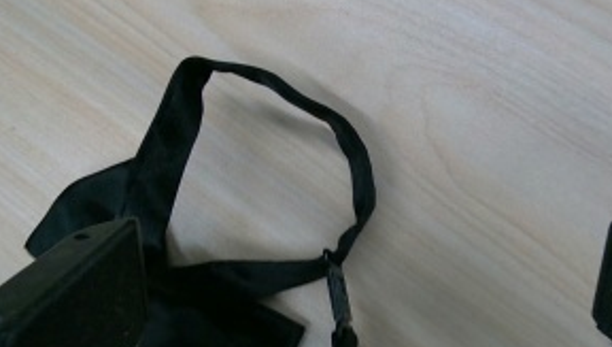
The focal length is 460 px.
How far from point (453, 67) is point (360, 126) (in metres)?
0.036

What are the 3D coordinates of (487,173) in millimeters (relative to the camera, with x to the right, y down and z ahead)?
(59, 0, 146)

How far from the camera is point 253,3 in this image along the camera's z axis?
170mm

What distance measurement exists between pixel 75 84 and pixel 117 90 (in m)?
0.019

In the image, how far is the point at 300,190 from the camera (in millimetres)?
159

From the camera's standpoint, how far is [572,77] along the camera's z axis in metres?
0.144

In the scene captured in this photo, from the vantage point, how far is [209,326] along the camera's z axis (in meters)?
0.145

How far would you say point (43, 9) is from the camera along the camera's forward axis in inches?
7.46

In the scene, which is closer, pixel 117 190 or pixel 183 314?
pixel 183 314

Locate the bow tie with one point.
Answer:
(239,322)

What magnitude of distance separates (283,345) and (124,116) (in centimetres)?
10.2

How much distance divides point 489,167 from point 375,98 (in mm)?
44

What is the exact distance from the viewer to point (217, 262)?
0.147 m

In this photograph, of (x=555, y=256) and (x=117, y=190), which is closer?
(x=555, y=256)

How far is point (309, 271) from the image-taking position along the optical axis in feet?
0.483

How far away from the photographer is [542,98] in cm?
14.5

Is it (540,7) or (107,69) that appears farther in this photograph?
(107,69)

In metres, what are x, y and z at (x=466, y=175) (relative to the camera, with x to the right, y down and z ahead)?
(0.052, 0.001, 0.147)
